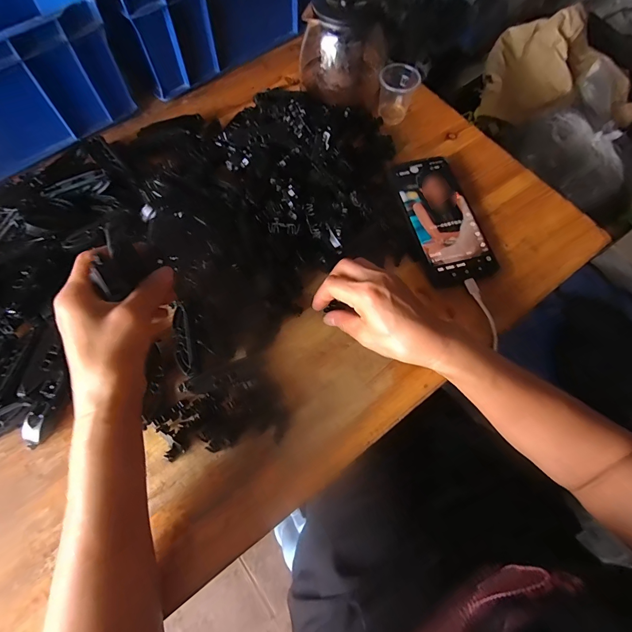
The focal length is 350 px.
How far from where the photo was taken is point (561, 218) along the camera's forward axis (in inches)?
16.33

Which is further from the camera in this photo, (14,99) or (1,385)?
(14,99)

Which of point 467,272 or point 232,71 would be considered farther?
point 232,71

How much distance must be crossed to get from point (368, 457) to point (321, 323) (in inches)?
6.40

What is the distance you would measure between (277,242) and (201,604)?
989 mm

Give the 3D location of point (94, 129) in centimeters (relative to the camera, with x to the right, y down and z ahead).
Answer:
(-28.3, -24.0, 45.1)

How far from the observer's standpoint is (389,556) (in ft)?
1.15

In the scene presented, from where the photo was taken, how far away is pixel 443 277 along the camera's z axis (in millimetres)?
376

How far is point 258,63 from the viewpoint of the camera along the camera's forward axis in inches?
20.82

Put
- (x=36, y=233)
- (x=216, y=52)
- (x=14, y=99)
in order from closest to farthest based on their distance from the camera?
(x=36, y=233)
(x=14, y=99)
(x=216, y=52)

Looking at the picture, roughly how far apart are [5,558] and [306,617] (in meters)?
0.29

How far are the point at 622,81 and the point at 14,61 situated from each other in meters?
1.23

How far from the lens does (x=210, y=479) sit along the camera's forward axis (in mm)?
306

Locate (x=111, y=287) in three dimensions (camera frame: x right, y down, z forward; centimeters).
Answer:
(-14.4, -2.0, 24.7)

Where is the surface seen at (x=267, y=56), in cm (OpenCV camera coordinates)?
(-7.4, -39.1, 53.1)

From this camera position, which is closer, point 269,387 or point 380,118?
point 269,387

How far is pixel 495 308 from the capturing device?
36.6cm

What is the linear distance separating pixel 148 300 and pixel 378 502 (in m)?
0.31

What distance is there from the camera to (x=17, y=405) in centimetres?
31.2

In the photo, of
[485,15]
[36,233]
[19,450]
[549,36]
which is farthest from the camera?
[485,15]

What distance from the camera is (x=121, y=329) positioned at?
0.24 metres

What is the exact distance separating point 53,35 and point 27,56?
3.4 centimetres

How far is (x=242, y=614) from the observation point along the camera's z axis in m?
0.89
